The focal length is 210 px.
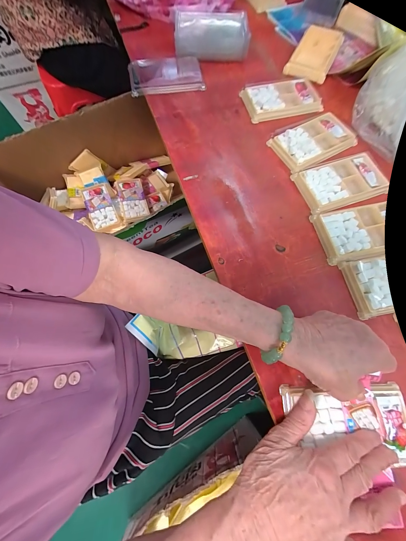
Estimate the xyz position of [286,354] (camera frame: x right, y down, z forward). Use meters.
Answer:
(0.076, 0.077, 0.196)

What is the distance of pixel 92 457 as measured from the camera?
0.217 metres

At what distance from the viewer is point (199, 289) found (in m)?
0.214

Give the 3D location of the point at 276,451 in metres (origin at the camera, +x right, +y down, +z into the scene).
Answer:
(0.069, 0.170, 0.201)

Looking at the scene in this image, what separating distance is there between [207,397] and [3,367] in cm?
33.8

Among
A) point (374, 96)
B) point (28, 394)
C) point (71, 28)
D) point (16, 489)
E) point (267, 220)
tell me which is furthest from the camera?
point (71, 28)

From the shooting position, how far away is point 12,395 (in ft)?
0.564

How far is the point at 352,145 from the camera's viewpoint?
0.372m

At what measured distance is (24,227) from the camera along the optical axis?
0.164 m

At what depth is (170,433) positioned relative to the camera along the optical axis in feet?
1.121

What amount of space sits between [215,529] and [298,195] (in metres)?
0.400

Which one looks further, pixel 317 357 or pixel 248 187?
pixel 248 187

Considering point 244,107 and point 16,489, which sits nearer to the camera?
point 16,489

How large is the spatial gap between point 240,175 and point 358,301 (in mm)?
248

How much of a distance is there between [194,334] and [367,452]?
0.289m

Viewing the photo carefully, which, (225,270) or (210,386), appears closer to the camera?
(225,270)

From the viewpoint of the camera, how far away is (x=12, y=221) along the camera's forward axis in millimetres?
159

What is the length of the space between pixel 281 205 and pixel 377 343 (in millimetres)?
221

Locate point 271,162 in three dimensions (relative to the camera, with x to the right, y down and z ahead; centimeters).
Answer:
(11.5, -18.1, 35.9)

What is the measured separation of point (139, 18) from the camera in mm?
463

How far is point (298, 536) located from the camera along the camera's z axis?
17.6 centimetres

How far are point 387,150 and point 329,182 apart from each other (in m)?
0.138

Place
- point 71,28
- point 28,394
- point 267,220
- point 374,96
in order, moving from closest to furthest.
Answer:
1. point 28,394
2. point 267,220
3. point 374,96
4. point 71,28
